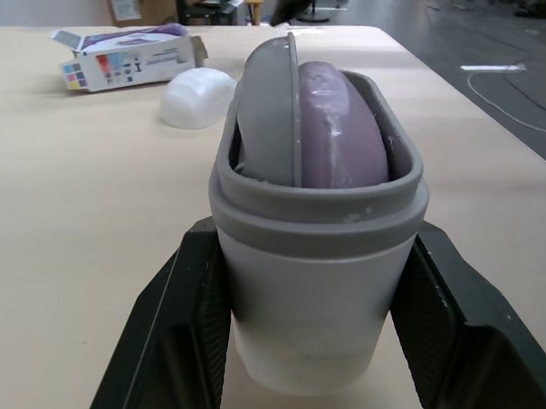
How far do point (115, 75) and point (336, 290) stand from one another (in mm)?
311

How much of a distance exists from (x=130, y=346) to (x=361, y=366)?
5.9 centimetres

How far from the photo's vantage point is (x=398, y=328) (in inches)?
3.30

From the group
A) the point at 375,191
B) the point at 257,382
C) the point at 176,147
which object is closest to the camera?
the point at 375,191

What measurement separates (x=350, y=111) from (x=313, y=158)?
13mm

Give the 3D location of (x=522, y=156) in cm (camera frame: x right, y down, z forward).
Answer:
(17.2, -3.3, 23.9)

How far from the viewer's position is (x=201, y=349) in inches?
2.43

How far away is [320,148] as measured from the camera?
0.209 ft

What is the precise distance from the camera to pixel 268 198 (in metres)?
0.058

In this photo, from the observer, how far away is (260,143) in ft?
0.212

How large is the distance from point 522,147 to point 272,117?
258 millimetres

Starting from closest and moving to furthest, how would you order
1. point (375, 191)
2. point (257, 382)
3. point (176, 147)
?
point (375, 191)
point (257, 382)
point (176, 147)

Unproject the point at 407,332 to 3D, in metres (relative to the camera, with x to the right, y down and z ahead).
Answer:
(0.030, 0.028, 0.078)

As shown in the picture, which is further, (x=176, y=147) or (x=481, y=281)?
(x=176, y=147)

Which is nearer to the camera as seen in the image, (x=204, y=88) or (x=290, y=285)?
(x=290, y=285)

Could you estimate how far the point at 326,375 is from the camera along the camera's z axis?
8.6 cm

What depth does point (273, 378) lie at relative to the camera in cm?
9.0

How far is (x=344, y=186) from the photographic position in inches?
2.50

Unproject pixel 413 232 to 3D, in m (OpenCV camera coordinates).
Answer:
(0.026, 0.005, 0.065)

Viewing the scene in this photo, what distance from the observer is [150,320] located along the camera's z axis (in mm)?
60

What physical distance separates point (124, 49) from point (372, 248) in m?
0.307

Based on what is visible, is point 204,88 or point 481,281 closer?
point 481,281
